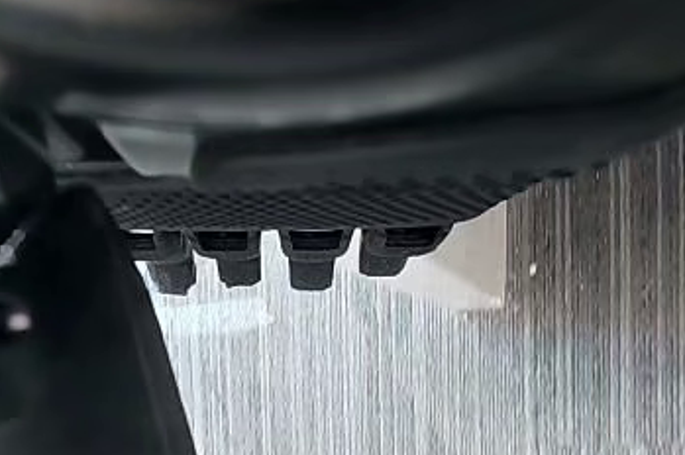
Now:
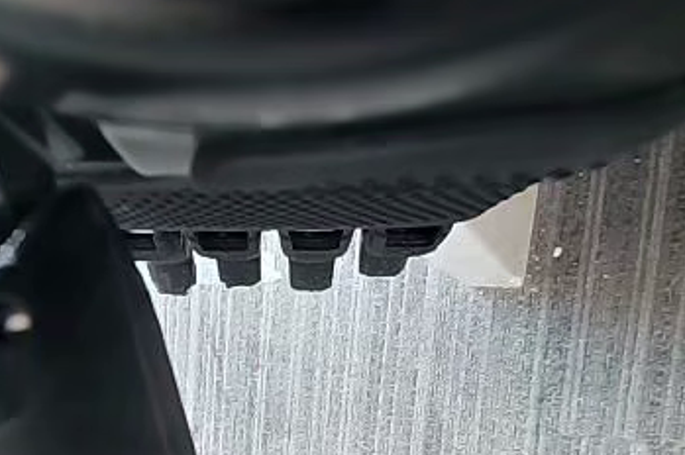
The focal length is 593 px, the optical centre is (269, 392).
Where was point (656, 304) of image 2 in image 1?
[635, 310]
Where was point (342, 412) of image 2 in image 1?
[346, 445]
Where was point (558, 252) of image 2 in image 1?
[533, 269]
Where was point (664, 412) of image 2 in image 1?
[657, 414]
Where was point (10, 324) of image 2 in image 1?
on the gripper
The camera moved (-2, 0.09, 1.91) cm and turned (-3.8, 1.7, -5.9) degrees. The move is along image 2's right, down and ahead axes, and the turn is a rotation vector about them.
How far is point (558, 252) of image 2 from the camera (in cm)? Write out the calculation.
Match in image 1: (533, 269)
Lens distortion: small
With the camera's turn undone = (533, 269) rotated by (3.8, -1.7, 5.9) degrees = (529, 256)
Shift in x = 529 − 558 = -29 px
Pixels from centre = 529 − 269 = 260 px
Depth = (focal length × move right − pixels from centre × move ahead) / shift = (593 × (-2) − 260 × 1.91) / (-29) = (-1186 − 496.6) / (-29) = -1682.6 / (-29) = 58.0 cm
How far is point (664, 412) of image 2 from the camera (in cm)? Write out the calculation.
Match in image 1: (657, 414)
Lens distortion: small
With the camera's turn undone = (657, 414) rotated by (3.8, -1.7, 5.9) degrees = (629, 413)
Shift in x = 629 − 664 = -35 px
Pixels from centre = 629 − 269 = 360 px
Depth = (focal length × move right − pixels from centre × move ahead) / shift = (593 × (-2) − 360 × 1.91) / (-35) = (-1186 − 687.6) / (-35) = -1873.6 / (-35) = 53.5 cm
